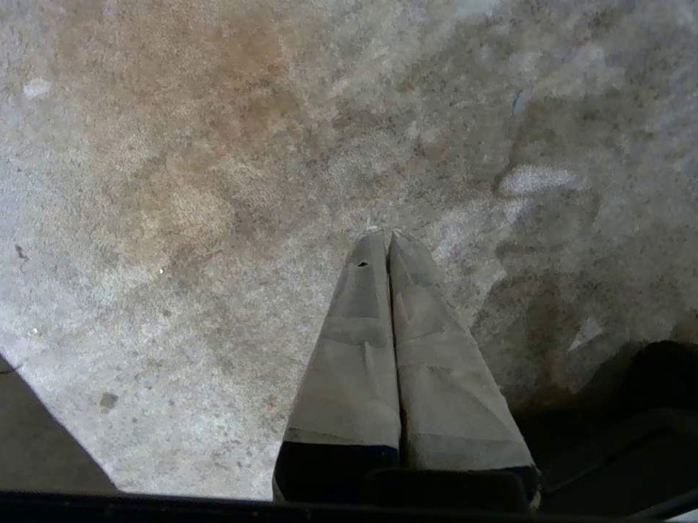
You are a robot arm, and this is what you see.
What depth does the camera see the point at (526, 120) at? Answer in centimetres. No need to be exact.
44 centimetres
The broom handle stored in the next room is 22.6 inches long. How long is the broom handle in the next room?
The broom handle is 22.6 inches long.
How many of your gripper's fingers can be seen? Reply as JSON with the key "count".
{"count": 2}
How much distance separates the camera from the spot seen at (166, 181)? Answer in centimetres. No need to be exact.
45 centimetres
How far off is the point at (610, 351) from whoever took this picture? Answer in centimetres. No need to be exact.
50 centimetres
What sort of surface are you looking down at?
A stained, mottled grey and brown floor
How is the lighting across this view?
The lighting is uneven, brighter toward the left and darker toward the lower right.
